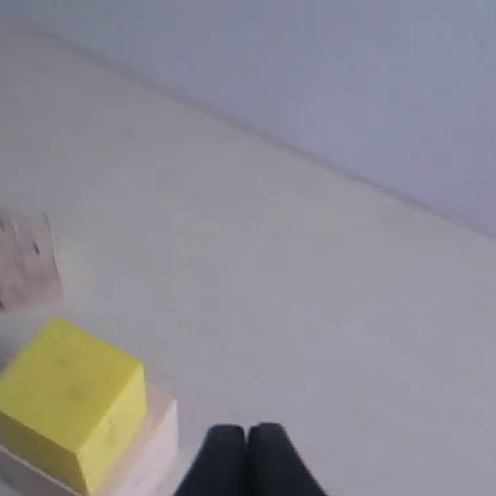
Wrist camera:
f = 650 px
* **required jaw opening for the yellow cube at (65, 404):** 8.3 centimetres
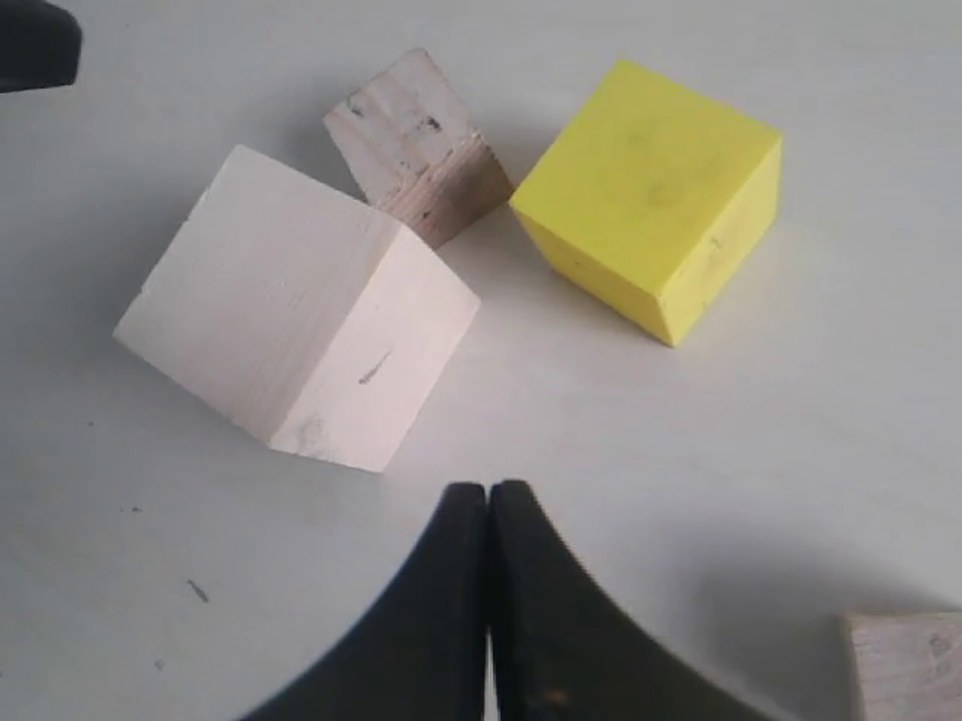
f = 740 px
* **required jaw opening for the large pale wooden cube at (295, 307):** 11.0 centimetres
